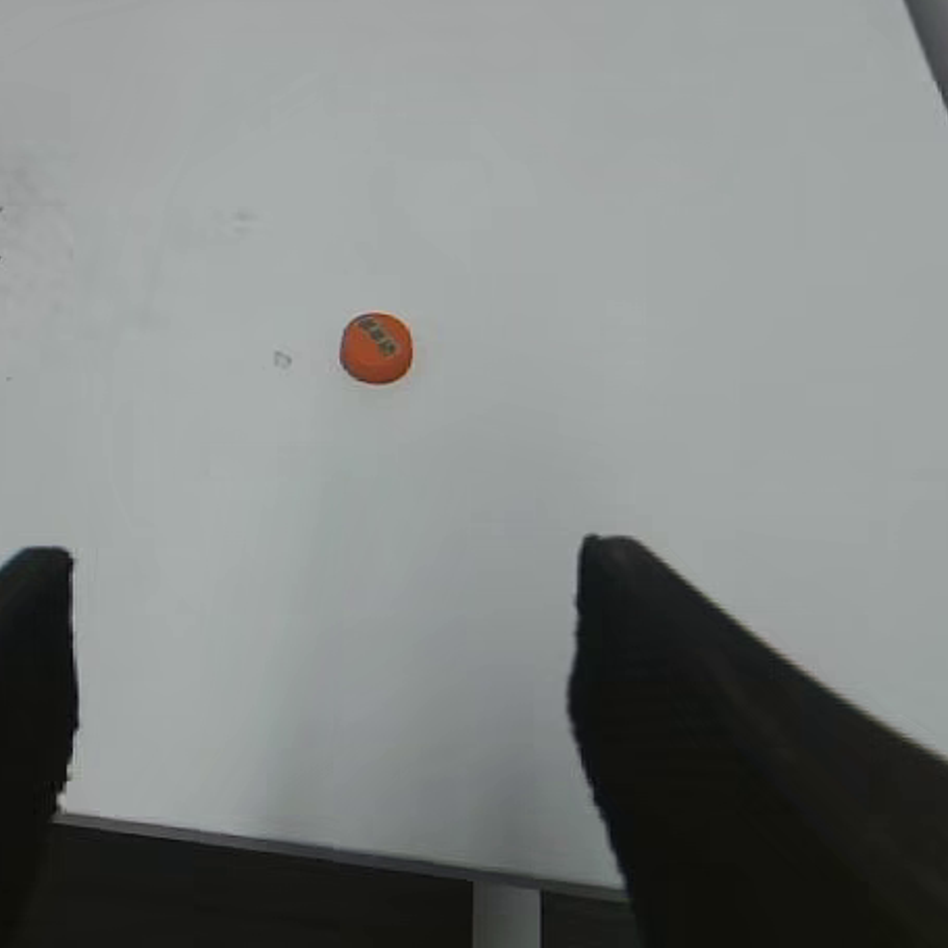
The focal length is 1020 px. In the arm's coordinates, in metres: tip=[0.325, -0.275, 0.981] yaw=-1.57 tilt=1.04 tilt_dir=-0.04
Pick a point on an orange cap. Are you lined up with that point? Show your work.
Orange cap: at (378, 338)
Going straight down, the gripper lands at: (268, 931)
Offset right in the image ≈ 0.040 m
Offset up in the image ≈ 0.212 m
Image right, in the arm's axes = (cos(yaw), sin(yaw)) = (cos(-1.57), sin(-1.57)) = (0.001, -1.000)
Image up, in the arm's axes = (-sin(yaw), cos(yaw)) = (1.000, 0.001)
Move = offset right * image right + offset up * image up = 0.040 * (0.001, -1.000) + 0.212 * (1.000, 0.001) = (0.212, -0.040) m
Target = tip + move = (0.325, -0.275) + (0.212, -0.040) = (0.537, -0.315) m
Length of the move = sqrt(0.212^2 + (-0.040)^2) = 0.216 m
Lined up (within 0.02 m)? 0.216 >= 0.02, so no
